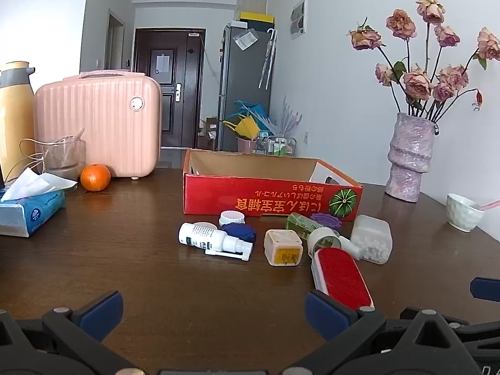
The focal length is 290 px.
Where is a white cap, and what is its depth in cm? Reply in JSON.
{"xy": [232, 218], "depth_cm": 44.2}
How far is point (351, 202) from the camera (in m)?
0.486
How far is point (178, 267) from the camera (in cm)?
33.7
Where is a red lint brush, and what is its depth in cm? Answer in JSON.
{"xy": [341, 277], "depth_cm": 28.7}
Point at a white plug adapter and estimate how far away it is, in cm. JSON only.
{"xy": [282, 247], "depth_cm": 34.3}
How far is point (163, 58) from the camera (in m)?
4.134
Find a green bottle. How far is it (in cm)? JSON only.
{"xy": [303, 222], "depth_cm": 41.5}
